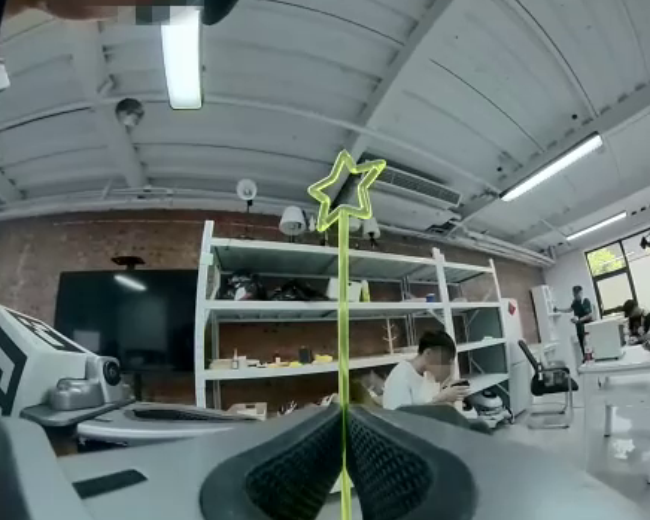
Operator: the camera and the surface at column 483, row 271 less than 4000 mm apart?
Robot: Yep
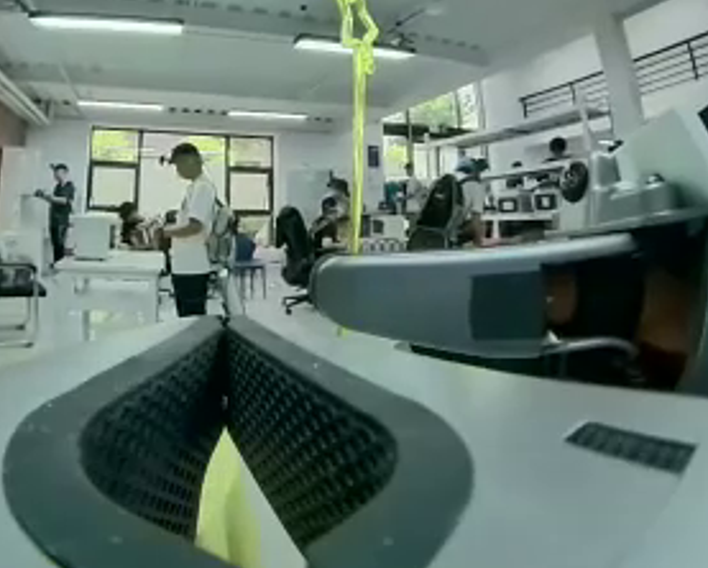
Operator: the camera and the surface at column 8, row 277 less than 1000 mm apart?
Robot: Nope
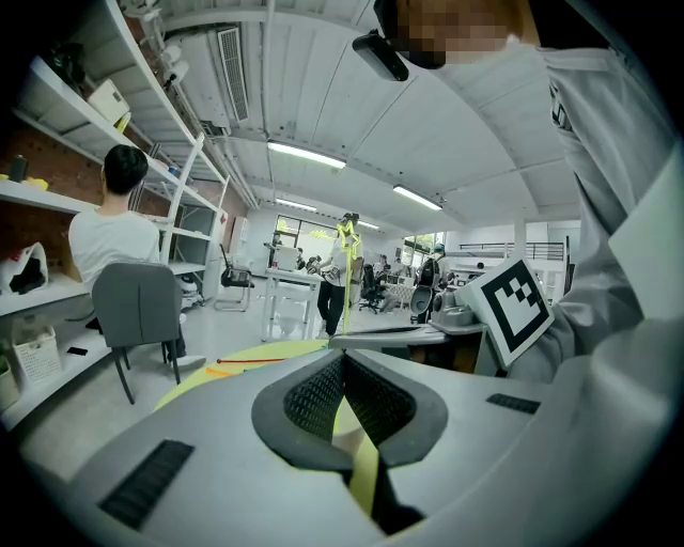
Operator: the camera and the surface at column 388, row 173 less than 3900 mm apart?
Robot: Yep
